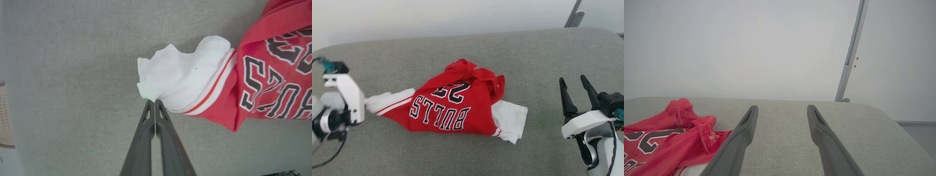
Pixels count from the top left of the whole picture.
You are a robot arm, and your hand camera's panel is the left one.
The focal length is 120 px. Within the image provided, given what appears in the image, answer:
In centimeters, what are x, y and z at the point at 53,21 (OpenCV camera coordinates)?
(-18.6, -11.3, 20.7)

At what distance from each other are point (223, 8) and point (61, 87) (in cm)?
31.0

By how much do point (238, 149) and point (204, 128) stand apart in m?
0.081

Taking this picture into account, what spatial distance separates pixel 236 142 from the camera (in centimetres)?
21.0

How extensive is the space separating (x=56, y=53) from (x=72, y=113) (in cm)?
10.8

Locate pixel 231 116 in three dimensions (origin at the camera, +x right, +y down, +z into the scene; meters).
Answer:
(0.090, 0.039, 0.142)

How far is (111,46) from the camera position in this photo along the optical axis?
200 millimetres

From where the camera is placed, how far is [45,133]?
204 millimetres

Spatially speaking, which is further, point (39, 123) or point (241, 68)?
point (39, 123)

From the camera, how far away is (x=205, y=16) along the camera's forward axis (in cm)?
19.9

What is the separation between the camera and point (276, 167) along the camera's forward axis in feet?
0.732

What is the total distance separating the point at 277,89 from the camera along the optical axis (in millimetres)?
148

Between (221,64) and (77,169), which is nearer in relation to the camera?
(221,64)

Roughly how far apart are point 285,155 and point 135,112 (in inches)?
12.07

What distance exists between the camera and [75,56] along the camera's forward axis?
20.1 cm

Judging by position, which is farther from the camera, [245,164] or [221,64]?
[245,164]

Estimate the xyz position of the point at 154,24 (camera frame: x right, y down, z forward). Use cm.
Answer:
(-0.3, -10.0, 20.0)

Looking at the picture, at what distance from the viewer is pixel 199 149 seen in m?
0.209

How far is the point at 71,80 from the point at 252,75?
0.265 m

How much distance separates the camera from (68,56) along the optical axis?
7.95 inches

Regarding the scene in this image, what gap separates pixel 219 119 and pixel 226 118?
10 millimetres
